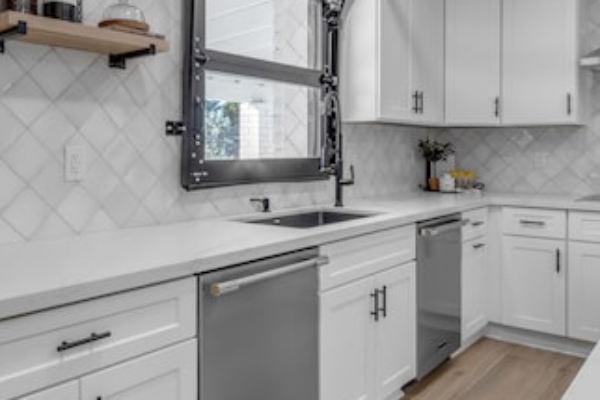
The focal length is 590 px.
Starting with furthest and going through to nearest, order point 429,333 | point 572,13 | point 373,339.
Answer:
point 572,13 → point 429,333 → point 373,339

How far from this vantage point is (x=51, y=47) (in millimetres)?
1901

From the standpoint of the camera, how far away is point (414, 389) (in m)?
2.97

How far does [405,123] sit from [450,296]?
3.48 ft

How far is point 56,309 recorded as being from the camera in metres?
1.31

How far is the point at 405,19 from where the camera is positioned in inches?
134

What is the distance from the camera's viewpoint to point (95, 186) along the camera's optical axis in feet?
6.80

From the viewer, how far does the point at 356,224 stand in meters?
2.40

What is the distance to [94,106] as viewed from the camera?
6.72 ft

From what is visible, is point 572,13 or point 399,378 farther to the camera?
point 572,13

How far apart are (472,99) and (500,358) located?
5.34 ft

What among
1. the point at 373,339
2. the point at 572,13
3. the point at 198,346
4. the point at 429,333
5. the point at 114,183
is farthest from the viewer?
the point at 572,13

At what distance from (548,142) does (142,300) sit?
3.38 m

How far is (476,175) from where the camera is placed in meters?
4.37

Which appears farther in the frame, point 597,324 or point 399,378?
point 597,324

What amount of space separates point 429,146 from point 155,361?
3.11 metres

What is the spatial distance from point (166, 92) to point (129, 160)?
0.34m

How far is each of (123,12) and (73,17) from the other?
7.9 inches

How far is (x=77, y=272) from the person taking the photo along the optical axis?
1.44 metres

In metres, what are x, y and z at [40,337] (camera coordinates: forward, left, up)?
(1.28, 0.57, -0.30)

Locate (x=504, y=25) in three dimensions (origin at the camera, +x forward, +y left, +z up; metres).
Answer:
(3.86, -1.33, 1.15)

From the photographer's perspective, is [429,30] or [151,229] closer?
[151,229]

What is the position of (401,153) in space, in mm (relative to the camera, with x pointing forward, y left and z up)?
(4018, -683, 324)
